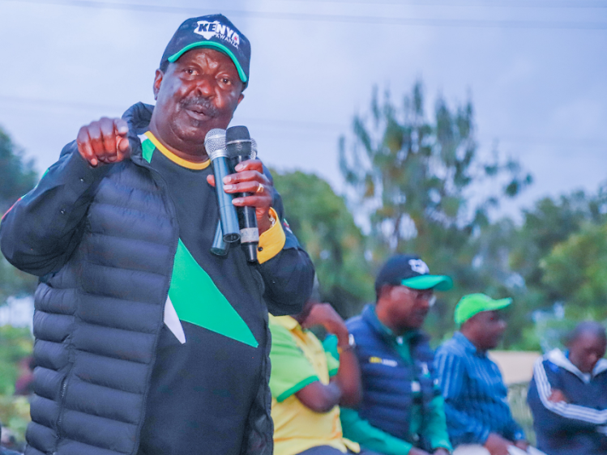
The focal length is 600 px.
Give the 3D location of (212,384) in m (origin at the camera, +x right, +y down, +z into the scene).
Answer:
(-0.26, 0.46, 1.76)

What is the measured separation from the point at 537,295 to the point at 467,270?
4.27 meters

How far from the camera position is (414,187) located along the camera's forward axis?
840 inches

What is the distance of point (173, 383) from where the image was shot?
5.59ft

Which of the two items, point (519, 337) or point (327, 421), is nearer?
point (327, 421)

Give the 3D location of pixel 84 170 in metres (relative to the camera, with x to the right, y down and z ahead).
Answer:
(-0.59, -0.15, 1.62)

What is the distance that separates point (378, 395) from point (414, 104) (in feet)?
66.0

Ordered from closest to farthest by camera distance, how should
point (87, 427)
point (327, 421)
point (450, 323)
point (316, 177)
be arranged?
point (87, 427)
point (327, 421)
point (450, 323)
point (316, 177)

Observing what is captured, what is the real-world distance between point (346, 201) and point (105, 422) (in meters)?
20.9

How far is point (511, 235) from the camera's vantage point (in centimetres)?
2460

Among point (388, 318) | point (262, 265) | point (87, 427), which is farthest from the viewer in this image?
point (388, 318)

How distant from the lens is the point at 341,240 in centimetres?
2164

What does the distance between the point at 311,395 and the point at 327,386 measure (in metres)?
0.11

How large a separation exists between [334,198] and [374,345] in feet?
67.2

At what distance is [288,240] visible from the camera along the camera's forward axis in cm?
202

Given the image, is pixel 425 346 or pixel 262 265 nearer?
pixel 262 265

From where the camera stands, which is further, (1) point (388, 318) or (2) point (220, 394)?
(1) point (388, 318)

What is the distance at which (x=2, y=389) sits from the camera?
829cm

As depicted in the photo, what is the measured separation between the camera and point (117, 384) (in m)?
1.61

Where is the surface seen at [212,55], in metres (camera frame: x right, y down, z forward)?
(-0.31, -0.58, 2.05)

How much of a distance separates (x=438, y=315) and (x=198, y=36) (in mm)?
20526

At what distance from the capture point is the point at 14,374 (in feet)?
28.3

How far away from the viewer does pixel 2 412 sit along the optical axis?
759 centimetres
